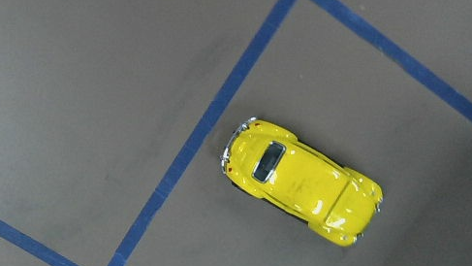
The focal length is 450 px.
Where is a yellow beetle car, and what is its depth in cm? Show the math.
Pixel: (266, 161)
Opposite edges: (230, 140), (369, 220)
Span in the image = sqrt((369 - 230)^2 + (220 - 140)^2) = 160 px
Real span: about 10.6 cm
Distance = focal length * real span / span in the image = 450 * 10.6 / 160 = 29.8 cm
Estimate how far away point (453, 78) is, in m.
0.304
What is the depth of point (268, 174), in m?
0.282
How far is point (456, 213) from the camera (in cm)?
32.3
